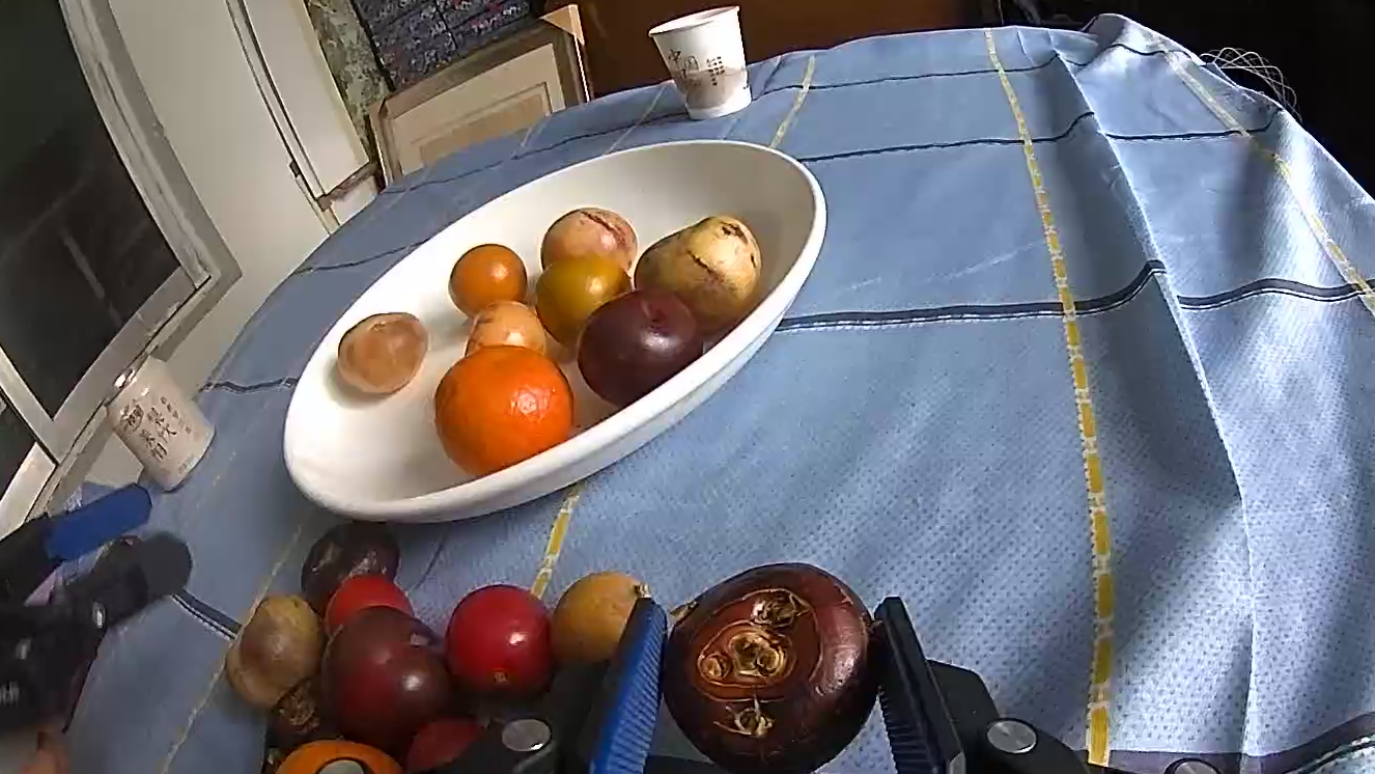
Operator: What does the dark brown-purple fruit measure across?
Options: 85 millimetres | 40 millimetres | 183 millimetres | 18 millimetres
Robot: 40 millimetres
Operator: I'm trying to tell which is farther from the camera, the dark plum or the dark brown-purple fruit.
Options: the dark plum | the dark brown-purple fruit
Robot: the dark plum
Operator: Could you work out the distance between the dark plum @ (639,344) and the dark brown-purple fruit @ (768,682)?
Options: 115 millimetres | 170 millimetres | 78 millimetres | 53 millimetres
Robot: 115 millimetres
